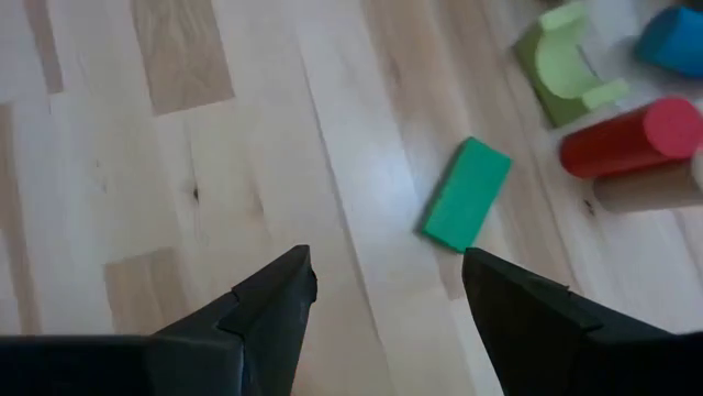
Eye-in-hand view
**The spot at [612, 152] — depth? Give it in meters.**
0.183 meters

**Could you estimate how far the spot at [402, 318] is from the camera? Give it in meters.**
0.198 meters

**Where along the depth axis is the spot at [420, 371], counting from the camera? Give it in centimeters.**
19.6 centimeters

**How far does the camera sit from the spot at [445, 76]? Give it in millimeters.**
218 millimeters

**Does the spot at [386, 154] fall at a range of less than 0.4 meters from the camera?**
yes

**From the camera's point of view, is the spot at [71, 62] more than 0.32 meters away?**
no

